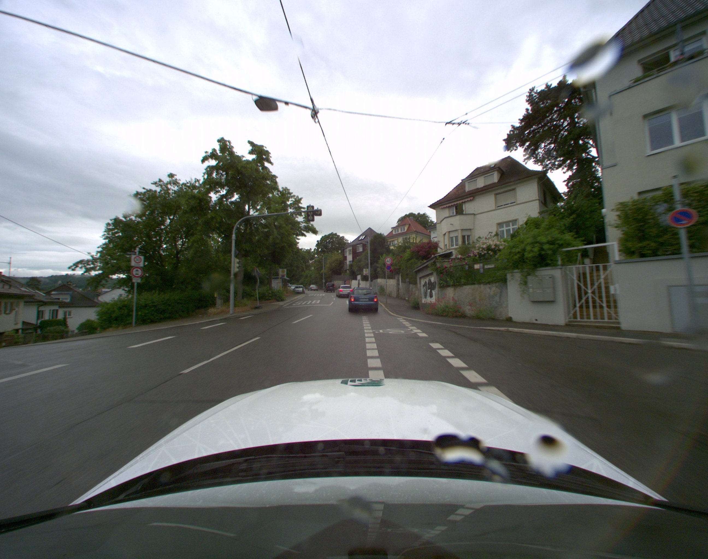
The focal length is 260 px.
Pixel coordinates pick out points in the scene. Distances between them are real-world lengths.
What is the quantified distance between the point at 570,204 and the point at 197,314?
82.8 feet

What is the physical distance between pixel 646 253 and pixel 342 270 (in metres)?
59.9

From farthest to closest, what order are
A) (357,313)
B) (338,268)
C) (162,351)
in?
(338,268) > (357,313) > (162,351)

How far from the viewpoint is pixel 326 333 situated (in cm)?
804

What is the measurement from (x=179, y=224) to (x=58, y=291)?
5049 cm

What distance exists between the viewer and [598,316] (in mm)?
8576

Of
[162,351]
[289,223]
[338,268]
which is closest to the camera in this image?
[162,351]

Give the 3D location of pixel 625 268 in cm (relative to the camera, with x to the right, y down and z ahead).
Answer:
(786, -27, 780)

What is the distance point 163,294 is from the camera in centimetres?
1816

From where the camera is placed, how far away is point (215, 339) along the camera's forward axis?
762cm

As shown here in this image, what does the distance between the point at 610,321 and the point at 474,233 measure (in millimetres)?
19864

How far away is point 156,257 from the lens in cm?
1818

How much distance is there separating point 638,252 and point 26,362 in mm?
16427

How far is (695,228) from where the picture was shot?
6.87 m

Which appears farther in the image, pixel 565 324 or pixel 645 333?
pixel 565 324

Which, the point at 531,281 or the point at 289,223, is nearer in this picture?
the point at 531,281

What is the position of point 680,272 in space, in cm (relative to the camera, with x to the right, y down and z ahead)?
(851, -15, 702)

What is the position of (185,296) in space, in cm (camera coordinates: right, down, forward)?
(-1179, 127, 1800)

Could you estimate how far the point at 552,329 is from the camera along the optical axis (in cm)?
762

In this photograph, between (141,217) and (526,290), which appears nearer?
(526,290)

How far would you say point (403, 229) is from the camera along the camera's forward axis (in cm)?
5527

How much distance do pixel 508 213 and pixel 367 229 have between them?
4416 centimetres

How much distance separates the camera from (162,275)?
18748 mm
